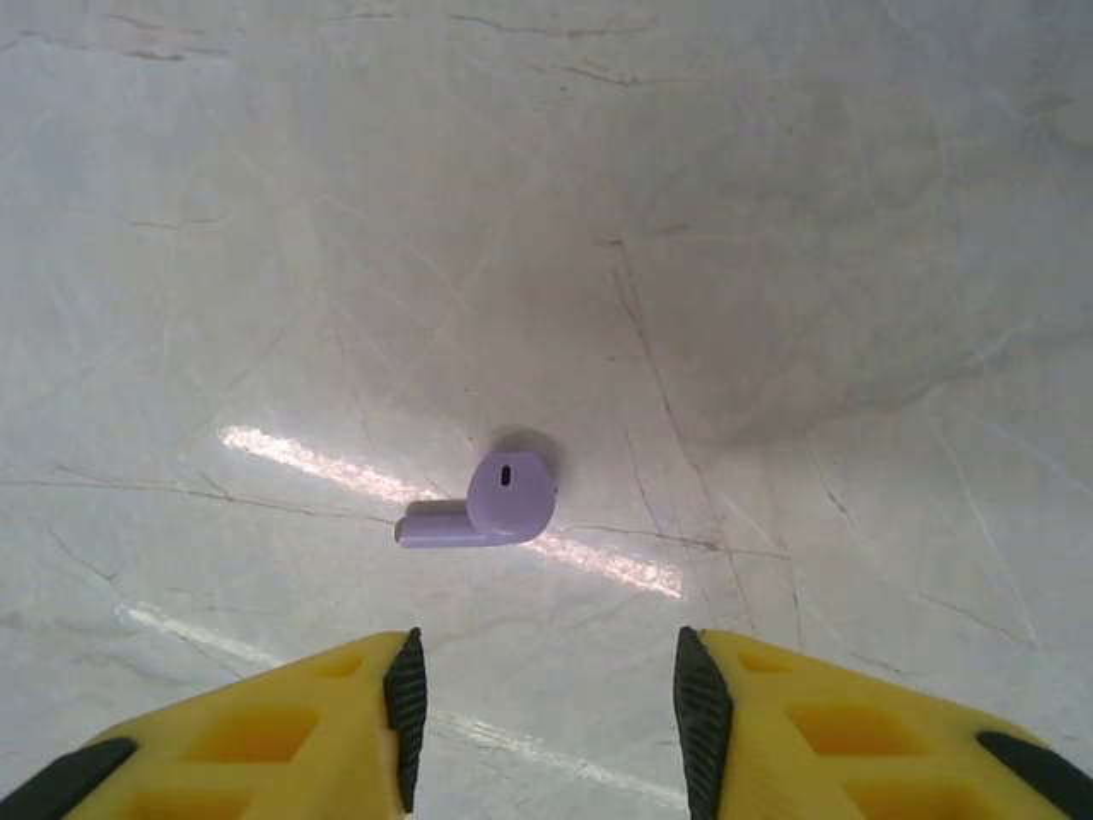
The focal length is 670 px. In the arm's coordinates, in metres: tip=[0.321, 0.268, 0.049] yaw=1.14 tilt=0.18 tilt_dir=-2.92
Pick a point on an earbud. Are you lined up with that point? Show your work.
Earbud: pixel (509, 494)
Going straight down, the gripper lands at: (569, 536)
Error right in the image ≈ -0.009 m
Error up in the image ≈ 0.013 m
Image right, in the arm's axes = (cos(yaw), sin(yaw)) = (cos(1.14), sin(1.14)) = (0.418, 0.909)
Image up, in the arm's axes = (-sin(yaw), cos(yaw)) = (-0.909, 0.418)
Move = error right × image right + error up × image up = -0.009 × (0.418, 0.909) + 0.013 × (-0.909, 0.418) = (-0.016, -0.003) m
New position = tip + move = (0.321, 0.268) + (-0.016, -0.003) = (0.305, 0.265) m
Length of the move = √((-0.016)² + (-0.003)²) = 0.016 m
Lined up (within 0.02 m)? 0.016 < 0.02, so yes
